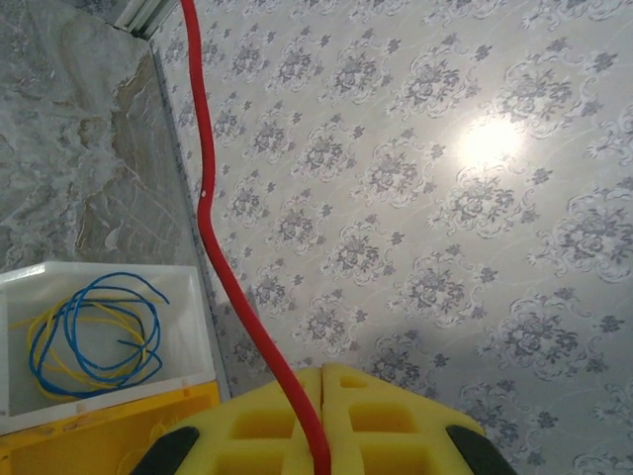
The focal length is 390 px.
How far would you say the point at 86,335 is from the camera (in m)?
0.37

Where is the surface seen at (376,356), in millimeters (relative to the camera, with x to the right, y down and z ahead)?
(57, 117, 379)

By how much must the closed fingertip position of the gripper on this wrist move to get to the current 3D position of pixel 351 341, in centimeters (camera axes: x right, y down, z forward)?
(3.4, 7.1, 30.3)

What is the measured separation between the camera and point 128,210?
47.1cm

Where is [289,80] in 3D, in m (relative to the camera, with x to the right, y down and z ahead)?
(-0.033, -0.184, 0.452)

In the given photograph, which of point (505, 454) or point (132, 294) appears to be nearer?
point (505, 454)

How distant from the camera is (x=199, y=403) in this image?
0.37m

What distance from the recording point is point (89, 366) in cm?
36.7

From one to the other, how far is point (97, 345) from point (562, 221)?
42.9 centimetres

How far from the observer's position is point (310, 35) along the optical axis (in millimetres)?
433

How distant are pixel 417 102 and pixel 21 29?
47.0cm

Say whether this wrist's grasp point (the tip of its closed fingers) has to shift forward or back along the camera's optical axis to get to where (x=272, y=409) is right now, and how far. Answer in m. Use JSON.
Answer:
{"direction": "back", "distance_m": 0.022}

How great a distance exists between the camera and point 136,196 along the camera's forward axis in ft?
1.60

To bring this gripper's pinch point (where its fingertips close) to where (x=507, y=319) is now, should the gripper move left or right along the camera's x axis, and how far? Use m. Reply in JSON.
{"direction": "right", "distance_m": 0.152}

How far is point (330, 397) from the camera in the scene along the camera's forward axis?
0.241 feet

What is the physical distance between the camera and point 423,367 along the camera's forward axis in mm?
350

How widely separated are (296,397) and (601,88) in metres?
0.32

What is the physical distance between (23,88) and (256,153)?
26.7 centimetres

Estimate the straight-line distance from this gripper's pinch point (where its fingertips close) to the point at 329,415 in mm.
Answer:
26

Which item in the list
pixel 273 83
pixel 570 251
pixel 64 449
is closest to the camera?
pixel 570 251

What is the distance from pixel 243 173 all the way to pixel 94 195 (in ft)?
0.57

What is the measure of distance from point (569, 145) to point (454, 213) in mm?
97

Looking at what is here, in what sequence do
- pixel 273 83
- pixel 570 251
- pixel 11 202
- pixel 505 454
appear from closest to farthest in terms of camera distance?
pixel 570 251, pixel 505 454, pixel 11 202, pixel 273 83

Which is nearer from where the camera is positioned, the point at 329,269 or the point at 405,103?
the point at 405,103

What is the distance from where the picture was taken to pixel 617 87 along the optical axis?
26.9 centimetres

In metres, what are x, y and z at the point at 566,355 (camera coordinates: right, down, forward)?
(0.185, 0.088, 0.285)
